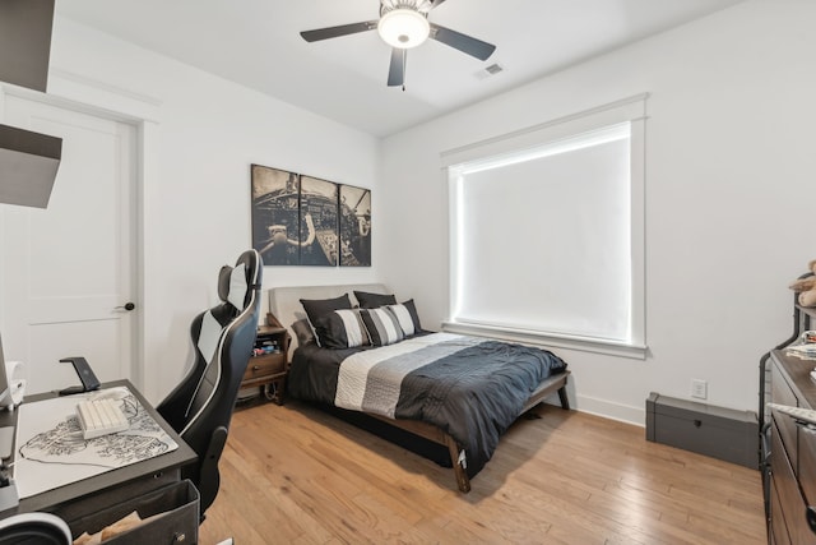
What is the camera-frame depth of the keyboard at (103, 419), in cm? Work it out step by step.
Edge pixels: (79, 422), (123, 411)
True size parallel to the image plane: about 13.2 cm
Size in the image = sqrt((123 - 79)^2 + (422 - 411)^2) = 45 px
Focal length: about 370 px
Depth = focal length * true size / size in the image = 370 * 13.2 / 45 = 108.5 cm
